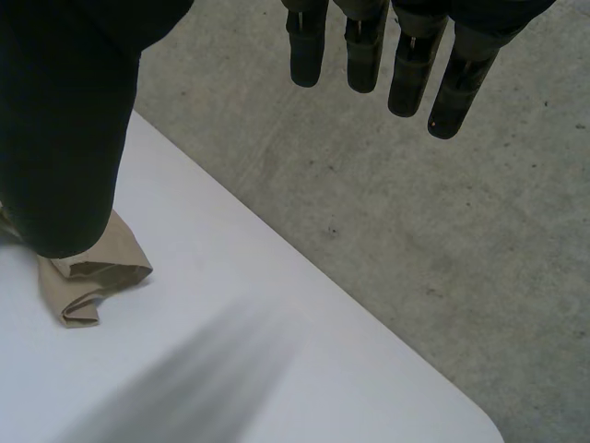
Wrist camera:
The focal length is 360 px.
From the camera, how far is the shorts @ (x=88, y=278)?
12.6 in
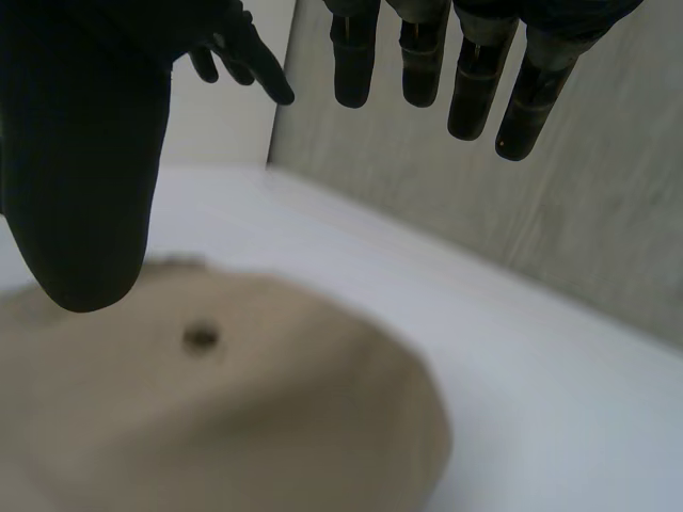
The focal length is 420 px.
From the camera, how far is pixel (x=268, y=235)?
22.0 in
